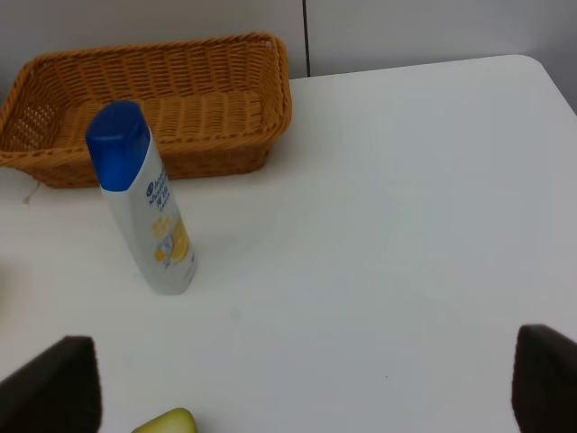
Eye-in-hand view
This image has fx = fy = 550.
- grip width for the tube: 4.8 cm.
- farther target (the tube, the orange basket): The orange basket.
